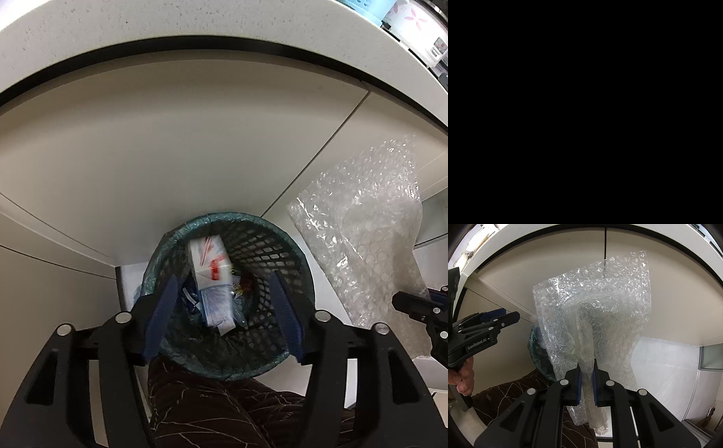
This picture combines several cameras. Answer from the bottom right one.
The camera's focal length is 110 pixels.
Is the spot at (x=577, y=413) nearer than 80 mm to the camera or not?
No.
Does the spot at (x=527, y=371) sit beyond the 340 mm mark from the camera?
Yes.
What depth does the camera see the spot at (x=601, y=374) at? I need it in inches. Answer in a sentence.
The camera is separated from the spot at (x=601, y=374) by 3.4 in.
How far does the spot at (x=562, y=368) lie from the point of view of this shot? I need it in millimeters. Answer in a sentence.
The z-distance from the camera to the spot at (x=562, y=368) is 132 mm.
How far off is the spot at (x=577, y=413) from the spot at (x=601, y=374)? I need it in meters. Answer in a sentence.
The vector from the spot at (x=601, y=374) to the spot at (x=577, y=413) has a length of 0.086 m.
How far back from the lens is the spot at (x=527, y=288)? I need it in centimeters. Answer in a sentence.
The z-distance from the camera to the spot at (x=527, y=288) is 24.9 cm.
